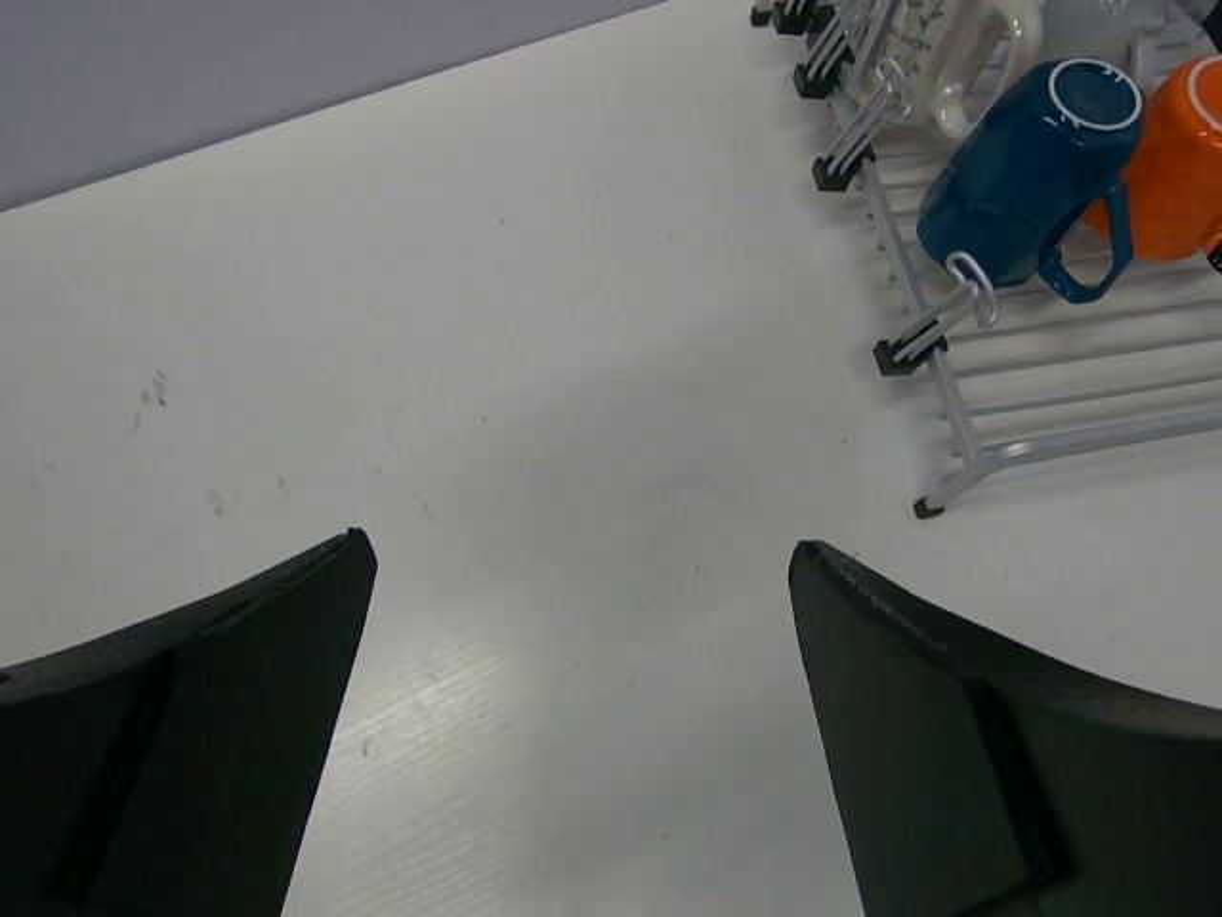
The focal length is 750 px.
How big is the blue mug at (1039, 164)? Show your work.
True size ≈ 12.6 cm
Edges: (1015, 285), (1061, 62)
Size in the image = sqrt((1061 - 1015)^2 + (285 - 62)^2) = 228 px
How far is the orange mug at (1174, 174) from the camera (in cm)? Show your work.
True size ≈ 10.8 cm
Edges: (1174, 75), (1174, 258)
Size in the image = 258 - 75 = 183 px
Depth = focal length * true size / size in the image = 750 * 10.8 / 183 = 44.3 cm
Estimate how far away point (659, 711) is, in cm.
40.8
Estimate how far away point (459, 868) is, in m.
0.376
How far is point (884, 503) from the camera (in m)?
0.458
